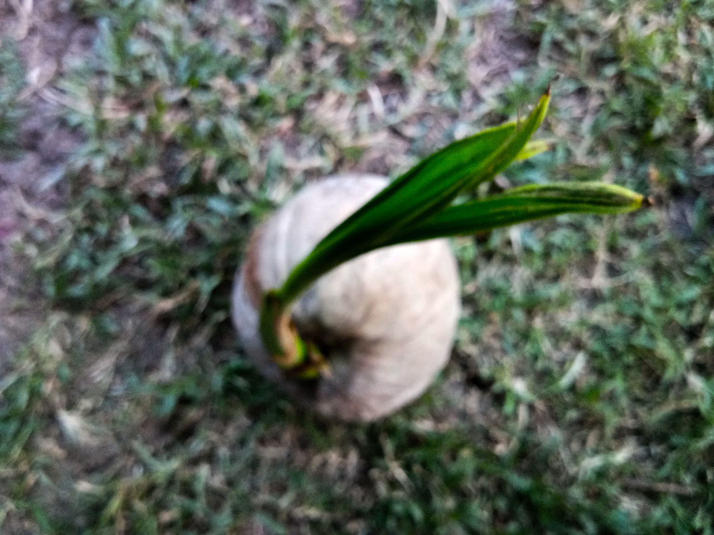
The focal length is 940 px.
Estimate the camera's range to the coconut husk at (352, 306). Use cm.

87.9 cm.

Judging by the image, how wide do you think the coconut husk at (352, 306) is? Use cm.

22.1 cm.

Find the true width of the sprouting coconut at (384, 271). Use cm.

20.6 cm.

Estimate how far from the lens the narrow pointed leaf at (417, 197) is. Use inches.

23.4 in.

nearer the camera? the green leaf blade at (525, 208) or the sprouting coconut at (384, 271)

The green leaf blade.

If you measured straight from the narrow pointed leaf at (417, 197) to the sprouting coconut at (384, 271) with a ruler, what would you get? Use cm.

30.2 cm.

